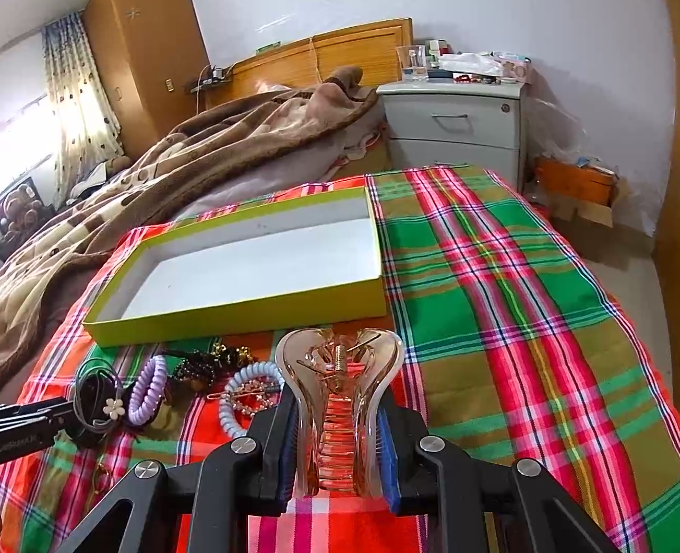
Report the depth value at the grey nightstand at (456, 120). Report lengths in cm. 74.9 centimetres
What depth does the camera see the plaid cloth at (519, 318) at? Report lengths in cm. 19.0 centimetres
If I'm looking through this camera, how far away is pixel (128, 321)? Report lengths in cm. 22.0 centimetres
